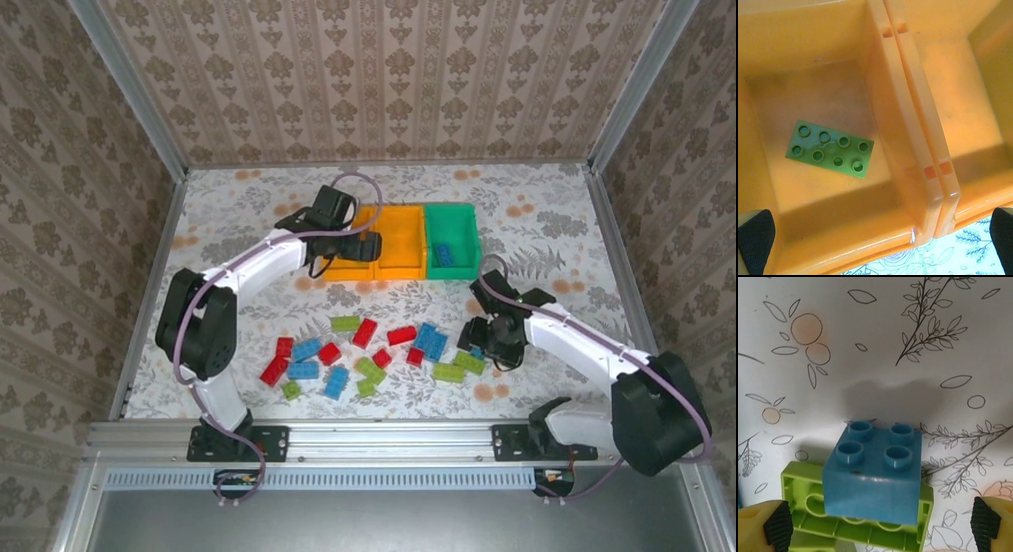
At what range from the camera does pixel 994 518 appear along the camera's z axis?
7.8 centimetres

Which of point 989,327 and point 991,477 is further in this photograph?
point 991,477

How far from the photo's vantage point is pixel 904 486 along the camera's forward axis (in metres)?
0.09

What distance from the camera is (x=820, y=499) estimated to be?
0.13 meters

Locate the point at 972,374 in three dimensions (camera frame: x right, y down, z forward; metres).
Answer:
(0.035, -0.014, 0.100)

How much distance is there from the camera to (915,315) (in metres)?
0.09

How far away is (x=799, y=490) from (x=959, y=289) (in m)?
0.10

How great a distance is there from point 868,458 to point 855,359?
3.7 cm

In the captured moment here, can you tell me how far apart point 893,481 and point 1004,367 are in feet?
0.18

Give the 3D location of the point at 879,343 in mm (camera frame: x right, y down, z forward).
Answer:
(1, -26, 101)

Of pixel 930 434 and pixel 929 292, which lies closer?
pixel 929 292

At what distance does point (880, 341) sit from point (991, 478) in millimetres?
73

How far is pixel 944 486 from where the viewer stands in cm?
12.2

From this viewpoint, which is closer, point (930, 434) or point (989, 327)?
point (989, 327)

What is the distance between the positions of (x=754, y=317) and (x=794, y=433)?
50mm

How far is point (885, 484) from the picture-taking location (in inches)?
3.44

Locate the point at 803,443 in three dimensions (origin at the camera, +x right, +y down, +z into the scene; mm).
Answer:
(-32, 13, 126)

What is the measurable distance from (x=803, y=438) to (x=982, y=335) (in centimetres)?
8.4

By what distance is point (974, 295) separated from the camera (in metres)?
0.09

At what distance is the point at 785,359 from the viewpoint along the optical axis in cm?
10.9

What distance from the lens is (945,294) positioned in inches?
3.54
